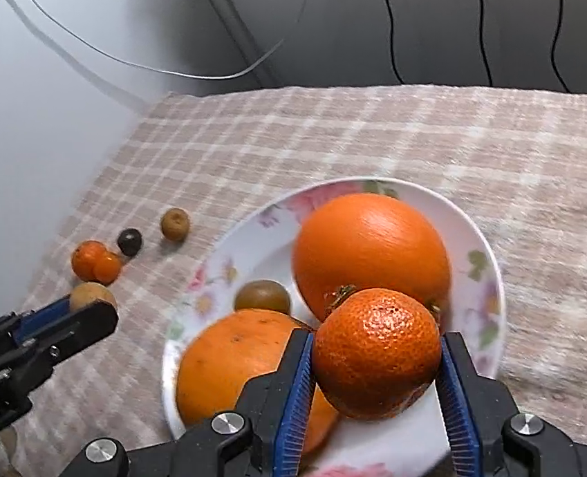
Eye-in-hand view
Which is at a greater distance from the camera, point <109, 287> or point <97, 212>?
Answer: point <97, 212>
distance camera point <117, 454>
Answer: 2.8 inches
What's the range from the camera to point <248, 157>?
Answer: 14.6 inches
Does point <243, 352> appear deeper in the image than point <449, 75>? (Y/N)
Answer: N
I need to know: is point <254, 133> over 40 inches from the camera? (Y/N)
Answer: N
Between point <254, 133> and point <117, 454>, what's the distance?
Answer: 13.6 inches
